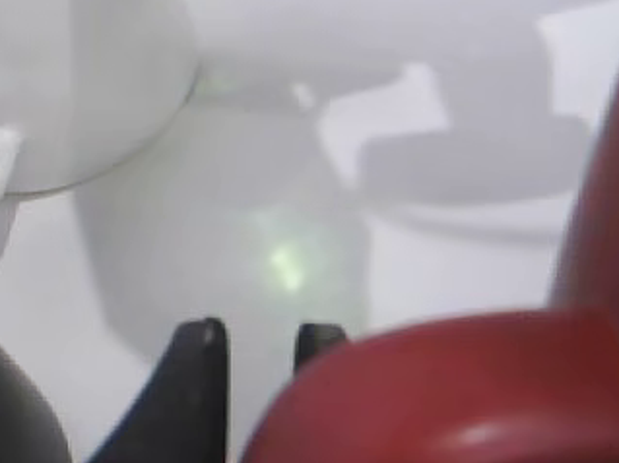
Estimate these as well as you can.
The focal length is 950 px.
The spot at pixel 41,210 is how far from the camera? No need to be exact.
0.26 m.
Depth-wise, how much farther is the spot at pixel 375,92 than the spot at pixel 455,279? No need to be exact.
0.05 m.
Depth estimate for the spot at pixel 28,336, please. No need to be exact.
0.23 m.
